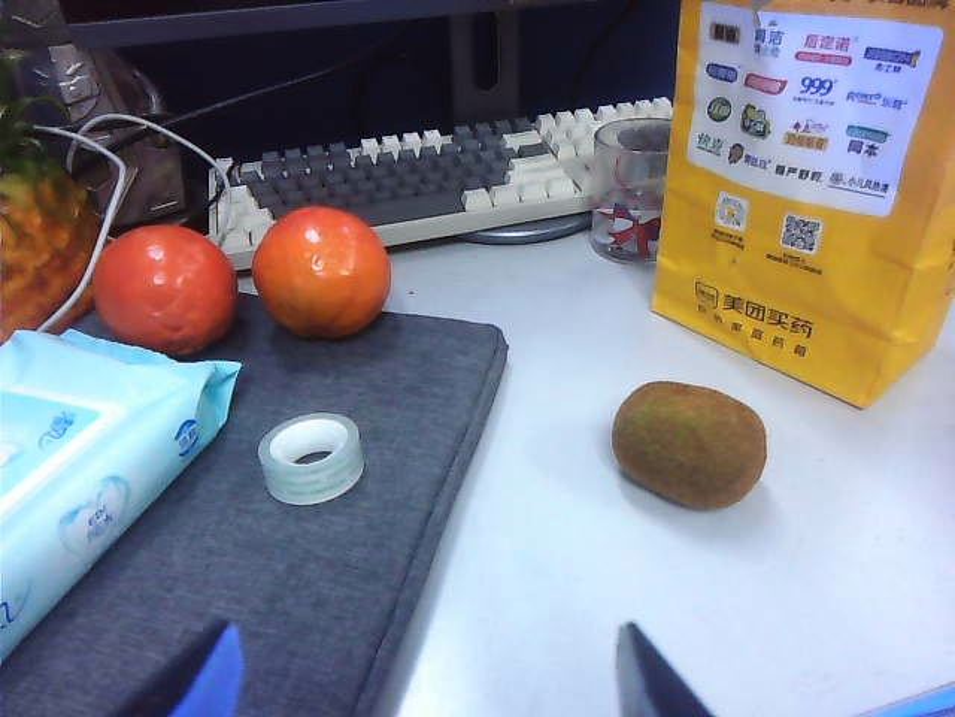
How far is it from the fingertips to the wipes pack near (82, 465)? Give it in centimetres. approximately 24.6 cm
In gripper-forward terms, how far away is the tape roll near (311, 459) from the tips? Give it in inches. approximately 8.0 in
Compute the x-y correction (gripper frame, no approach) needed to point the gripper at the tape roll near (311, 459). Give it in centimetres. left by 8.1 cm / down by 12.5 cm
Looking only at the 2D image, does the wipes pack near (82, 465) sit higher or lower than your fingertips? higher
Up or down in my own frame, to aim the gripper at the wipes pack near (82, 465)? down
